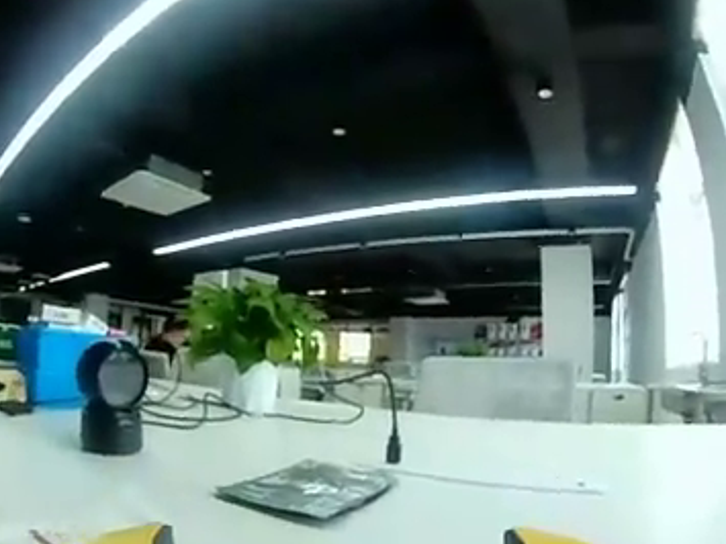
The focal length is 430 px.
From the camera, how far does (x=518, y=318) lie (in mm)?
5196

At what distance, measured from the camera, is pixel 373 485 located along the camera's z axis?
0.382 m

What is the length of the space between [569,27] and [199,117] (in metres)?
2.668

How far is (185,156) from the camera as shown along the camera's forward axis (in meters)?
3.620

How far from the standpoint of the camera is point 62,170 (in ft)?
11.755

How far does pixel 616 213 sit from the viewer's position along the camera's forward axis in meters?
4.107

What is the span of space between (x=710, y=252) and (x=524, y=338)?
317.6cm

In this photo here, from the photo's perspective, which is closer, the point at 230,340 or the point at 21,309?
the point at 230,340

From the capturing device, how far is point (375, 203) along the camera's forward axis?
169.76 inches

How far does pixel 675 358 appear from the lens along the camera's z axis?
276.0cm

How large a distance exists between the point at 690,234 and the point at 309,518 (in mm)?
3334

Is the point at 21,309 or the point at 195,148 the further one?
the point at 21,309

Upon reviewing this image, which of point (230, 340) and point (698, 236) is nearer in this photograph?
point (230, 340)

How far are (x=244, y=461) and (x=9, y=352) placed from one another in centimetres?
63.3

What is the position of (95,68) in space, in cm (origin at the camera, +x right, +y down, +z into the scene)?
(-164.6, -134.0, 212.4)

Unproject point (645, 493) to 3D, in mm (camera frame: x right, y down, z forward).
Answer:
(289, 213, 327)

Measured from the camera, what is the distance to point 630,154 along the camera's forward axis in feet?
10.001

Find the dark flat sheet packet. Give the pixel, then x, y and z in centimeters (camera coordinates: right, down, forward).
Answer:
[305, 489], at (-5.3, 20.1, 36.5)
